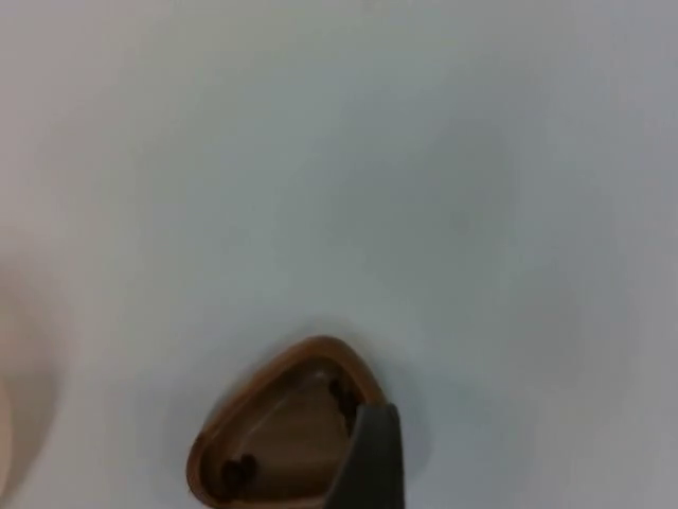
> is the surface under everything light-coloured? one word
Yes
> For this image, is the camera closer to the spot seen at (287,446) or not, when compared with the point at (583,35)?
Yes
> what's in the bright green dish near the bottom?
The dish is brown, not green, and it has a couple of dark lumps in it.
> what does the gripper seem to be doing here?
Possibly grasping a small dish
